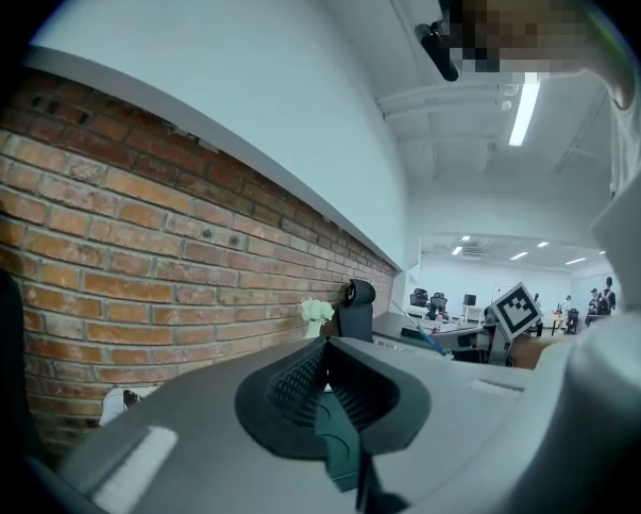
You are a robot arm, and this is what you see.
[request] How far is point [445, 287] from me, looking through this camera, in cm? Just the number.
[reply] 492.3
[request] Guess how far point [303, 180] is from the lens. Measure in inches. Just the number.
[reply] 19.1
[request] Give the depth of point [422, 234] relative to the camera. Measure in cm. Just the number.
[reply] 238.8
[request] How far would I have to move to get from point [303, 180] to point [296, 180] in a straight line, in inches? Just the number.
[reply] 0.9
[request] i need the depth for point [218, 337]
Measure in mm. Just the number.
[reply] 420
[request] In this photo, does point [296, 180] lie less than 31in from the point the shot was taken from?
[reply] Yes
